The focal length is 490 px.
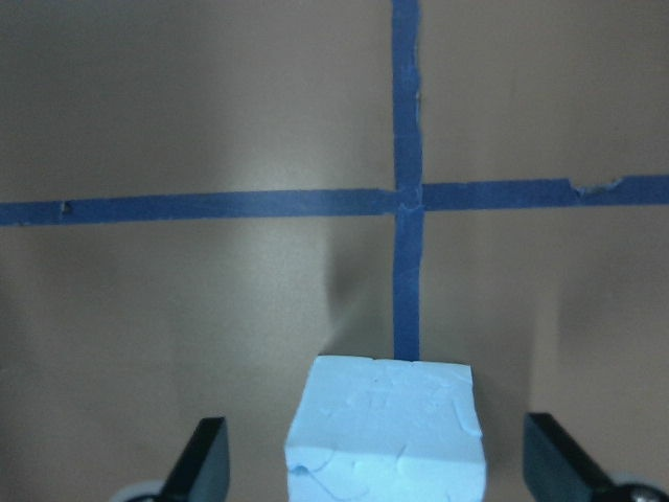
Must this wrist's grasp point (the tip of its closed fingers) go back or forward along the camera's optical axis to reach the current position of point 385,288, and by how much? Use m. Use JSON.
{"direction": "forward", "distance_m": 0.026}

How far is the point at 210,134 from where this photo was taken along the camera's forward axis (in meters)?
0.181

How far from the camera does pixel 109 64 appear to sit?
0.180m

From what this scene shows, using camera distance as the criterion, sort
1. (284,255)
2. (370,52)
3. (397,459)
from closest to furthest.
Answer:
(397,459) → (370,52) → (284,255)

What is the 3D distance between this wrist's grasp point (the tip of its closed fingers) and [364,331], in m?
0.041

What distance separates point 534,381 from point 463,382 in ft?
0.106

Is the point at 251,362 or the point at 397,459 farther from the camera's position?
the point at 251,362

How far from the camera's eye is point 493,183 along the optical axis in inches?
6.66

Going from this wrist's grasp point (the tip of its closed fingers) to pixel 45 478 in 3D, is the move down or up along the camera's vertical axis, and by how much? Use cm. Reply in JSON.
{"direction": "down", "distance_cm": 5.6}

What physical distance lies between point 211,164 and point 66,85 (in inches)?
2.51

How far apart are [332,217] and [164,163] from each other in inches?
2.69

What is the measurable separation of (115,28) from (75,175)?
0.059m

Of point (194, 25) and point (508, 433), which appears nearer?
point (194, 25)

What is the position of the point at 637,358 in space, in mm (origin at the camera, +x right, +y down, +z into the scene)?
(110, 39, 177)

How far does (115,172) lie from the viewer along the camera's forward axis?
0.191m

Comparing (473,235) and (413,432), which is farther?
(473,235)

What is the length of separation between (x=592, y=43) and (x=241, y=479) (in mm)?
221

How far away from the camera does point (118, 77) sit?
0.181 meters

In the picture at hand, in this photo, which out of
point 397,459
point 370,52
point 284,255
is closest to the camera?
point 397,459

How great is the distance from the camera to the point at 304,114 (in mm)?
173

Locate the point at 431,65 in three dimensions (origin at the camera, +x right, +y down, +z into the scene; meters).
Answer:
(0.032, -0.062, 0.162)

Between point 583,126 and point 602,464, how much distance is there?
13.1cm

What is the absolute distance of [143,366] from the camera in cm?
21.4

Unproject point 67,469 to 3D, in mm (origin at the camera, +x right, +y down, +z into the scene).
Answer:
(-132, 107, 238)

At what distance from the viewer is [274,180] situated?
7.16 inches

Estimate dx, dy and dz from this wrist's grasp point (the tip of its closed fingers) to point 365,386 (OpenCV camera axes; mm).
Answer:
(-2, -9, 14)

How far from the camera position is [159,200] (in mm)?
191
